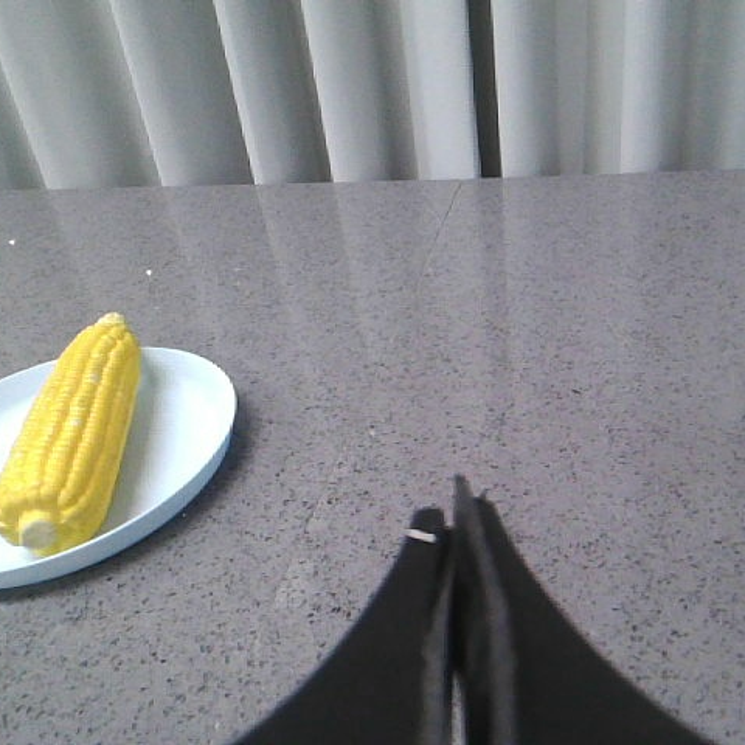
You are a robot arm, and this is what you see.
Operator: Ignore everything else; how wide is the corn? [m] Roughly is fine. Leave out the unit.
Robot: 0.05
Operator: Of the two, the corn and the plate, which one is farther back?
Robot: plate
